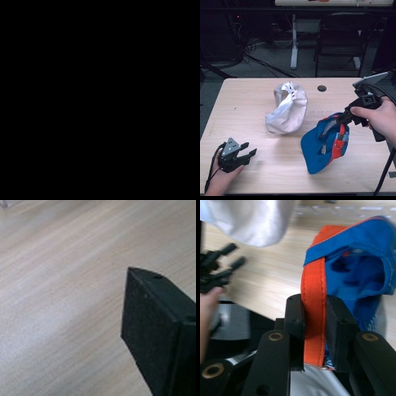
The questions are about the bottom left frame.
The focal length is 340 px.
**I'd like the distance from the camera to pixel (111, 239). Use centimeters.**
Pixel (111, 239) sits about 19.4 cm away.

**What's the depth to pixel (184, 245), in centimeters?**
Roughly 19.9 cm from the viewpoint.

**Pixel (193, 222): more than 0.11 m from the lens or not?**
Yep

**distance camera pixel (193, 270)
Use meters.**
It's about 0.190 m away.

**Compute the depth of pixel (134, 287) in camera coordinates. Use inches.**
About 4.1 in from the camera.

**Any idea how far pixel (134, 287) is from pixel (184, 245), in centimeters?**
Just about 10.5 cm.

